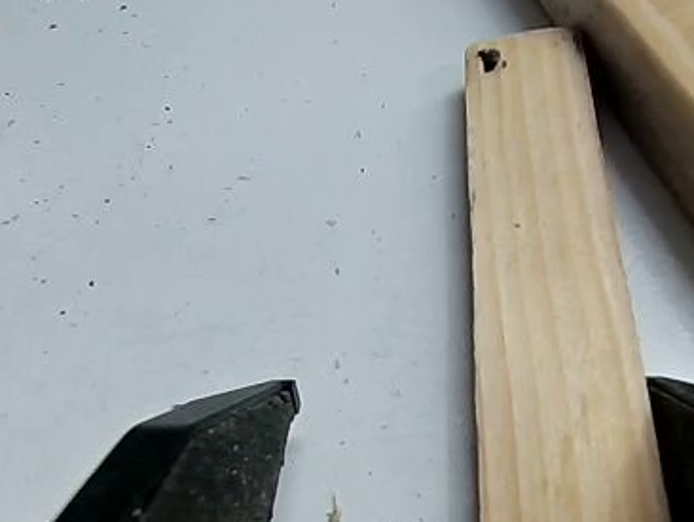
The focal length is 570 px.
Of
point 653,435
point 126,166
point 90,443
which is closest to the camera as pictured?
point 653,435

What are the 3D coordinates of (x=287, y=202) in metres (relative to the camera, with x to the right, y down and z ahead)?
(-0.013, -0.013, 0.143)

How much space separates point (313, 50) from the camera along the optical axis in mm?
177

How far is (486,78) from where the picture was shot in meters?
0.124

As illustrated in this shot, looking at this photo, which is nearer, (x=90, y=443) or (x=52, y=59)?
(x=90, y=443)

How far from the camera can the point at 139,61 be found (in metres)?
0.194

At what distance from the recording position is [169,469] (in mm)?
66

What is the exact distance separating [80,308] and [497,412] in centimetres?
9.9

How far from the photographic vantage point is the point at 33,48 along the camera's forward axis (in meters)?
0.212

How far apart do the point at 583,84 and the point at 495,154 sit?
0.025 m

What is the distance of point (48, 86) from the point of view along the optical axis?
19.7 cm

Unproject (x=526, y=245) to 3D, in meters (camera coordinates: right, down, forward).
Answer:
(0.031, -0.003, 0.097)

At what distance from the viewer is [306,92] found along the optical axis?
0.167 m

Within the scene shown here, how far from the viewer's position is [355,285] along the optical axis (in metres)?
0.123

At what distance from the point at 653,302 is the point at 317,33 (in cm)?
12.5

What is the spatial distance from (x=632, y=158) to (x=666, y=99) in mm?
17

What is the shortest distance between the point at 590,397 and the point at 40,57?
198 mm

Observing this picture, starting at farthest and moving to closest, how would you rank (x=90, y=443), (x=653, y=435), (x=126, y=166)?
(x=126, y=166)
(x=90, y=443)
(x=653, y=435)

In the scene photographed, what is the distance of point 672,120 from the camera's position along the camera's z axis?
10.8cm

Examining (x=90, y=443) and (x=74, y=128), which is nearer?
(x=90, y=443)

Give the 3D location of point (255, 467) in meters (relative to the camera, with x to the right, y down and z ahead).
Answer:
(-0.013, 0.030, 0.082)

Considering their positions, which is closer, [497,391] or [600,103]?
[497,391]

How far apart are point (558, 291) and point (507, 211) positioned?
0.064ft
